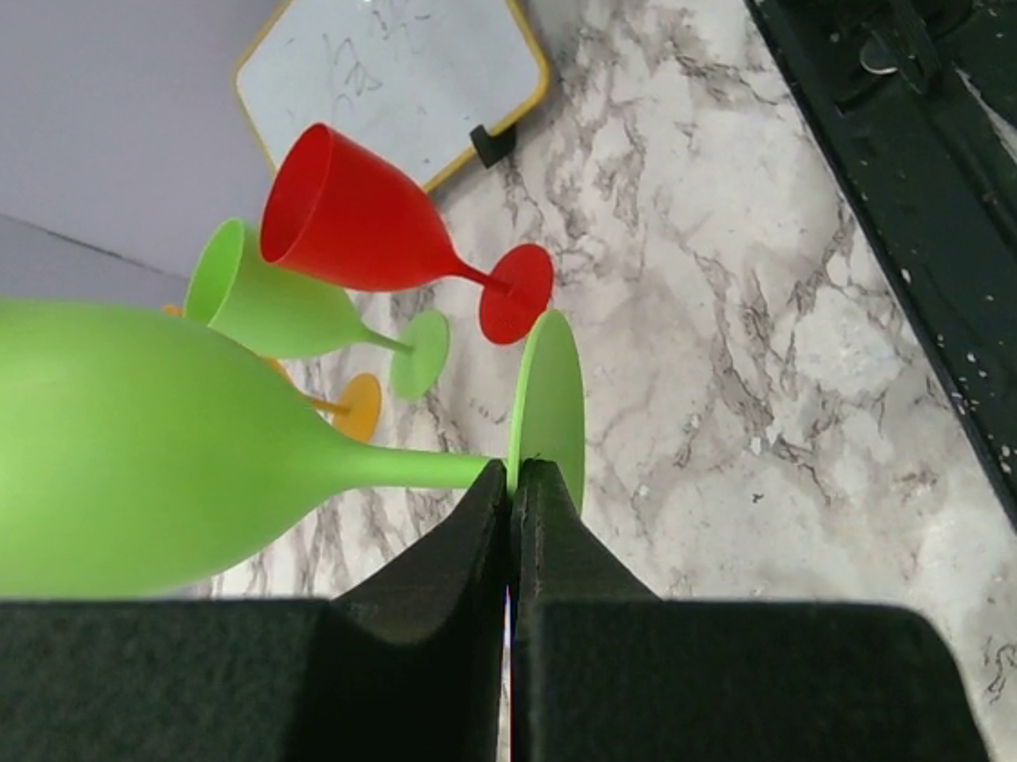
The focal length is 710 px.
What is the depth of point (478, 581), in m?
0.09
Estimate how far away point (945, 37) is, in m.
0.32
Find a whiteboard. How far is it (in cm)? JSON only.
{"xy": [404, 46], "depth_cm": 55.2}
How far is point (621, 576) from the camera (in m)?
0.09
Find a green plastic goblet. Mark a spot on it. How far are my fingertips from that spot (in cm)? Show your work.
Where the fingertips would meet: at (518, 478), depth ≈ 14.9 cm
Green plastic goblet: at (286, 315), depth ≈ 45.0 cm
Ahead = object depth - fingertip depth = 45.0 - 14.9 = 30.1 cm
Right of the fingertips ≈ -16.2 cm
Down from the fingertips ≈ -6.5 cm
Total distance = √(ahead² + right² + down²) = √(30.1² + (-16.2)² + (-6.5)²) = 34.8 cm
